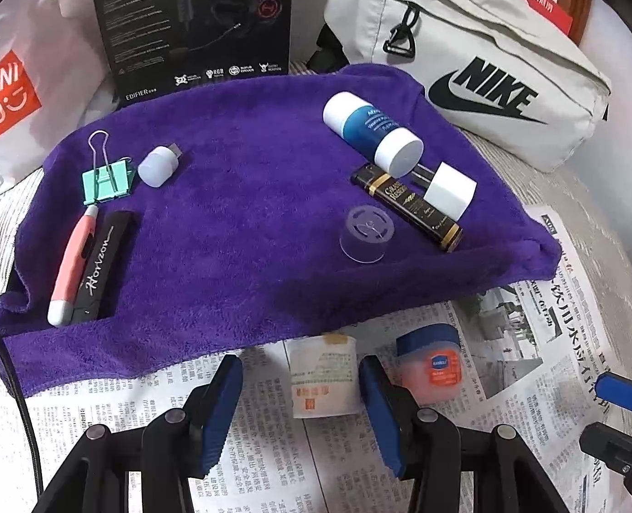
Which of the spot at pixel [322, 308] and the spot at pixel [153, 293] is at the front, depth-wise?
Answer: The spot at pixel [322, 308].
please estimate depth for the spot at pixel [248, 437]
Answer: 4.0 inches.
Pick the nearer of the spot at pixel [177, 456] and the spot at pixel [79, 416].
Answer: The spot at pixel [177, 456].
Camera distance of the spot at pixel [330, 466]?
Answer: 3.9 inches.
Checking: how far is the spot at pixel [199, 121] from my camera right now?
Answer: 8.2 inches.
